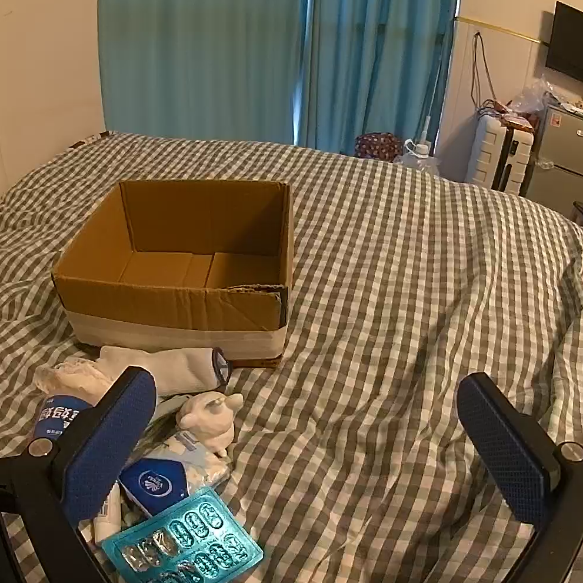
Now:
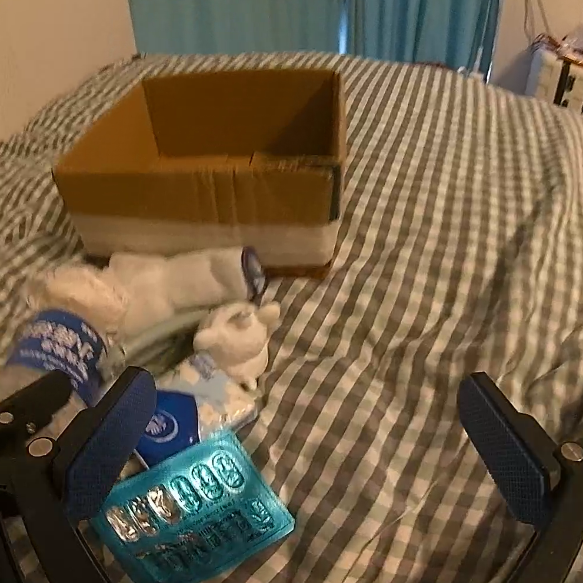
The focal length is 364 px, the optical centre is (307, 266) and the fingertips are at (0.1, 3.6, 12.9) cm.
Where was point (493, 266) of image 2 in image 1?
[415, 352]
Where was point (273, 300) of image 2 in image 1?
[236, 386]
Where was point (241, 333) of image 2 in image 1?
[215, 417]
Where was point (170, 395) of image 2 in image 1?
[163, 462]
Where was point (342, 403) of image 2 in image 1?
[293, 466]
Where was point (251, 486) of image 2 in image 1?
[229, 527]
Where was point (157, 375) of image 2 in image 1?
[148, 446]
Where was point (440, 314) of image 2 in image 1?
[370, 394]
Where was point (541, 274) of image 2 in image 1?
[456, 357]
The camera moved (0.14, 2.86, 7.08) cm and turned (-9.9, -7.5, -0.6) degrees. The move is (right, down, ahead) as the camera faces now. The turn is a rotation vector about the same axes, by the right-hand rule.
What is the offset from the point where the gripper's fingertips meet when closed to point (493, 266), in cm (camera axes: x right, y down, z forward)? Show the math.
Same point in image 1: (415, 352)
Lens distortion: too large to triangulate
Depth ~ 27.0 cm
Right of the camera ~ 15.2 cm
Down from the camera ~ 0.0 cm
From the fingertips = (right, down, depth) - fingertips = (15.2, 0.0, 27.0) - (0.1, 3.6, 12.9) = (15.1, -3.6, 14.1) cm
If I closed now, would that point be between the fingertips? no
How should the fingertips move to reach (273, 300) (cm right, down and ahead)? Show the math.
Same point in image 1: (236, 386)
Lens distortion: too large to triangulate
Depth ~ 27.3 cm
Right of the camera = (x - centre x) * depth / focal length = (273 - 307) * 27.3 / 364 = -2.6 cm
Down from the camera = (y - centre y) * depth / focal length = (300 - 266) * 27.3 / 364 = 2.6 cm
From the fingertips = (right, down, depth) - fingertips = (-2.6, 2.6, 27.3) - (0.1, 3.6, 12.9) = (-2.7, -1.0, 14.4) cm
If I closed now, would that point be between the fingertips? no
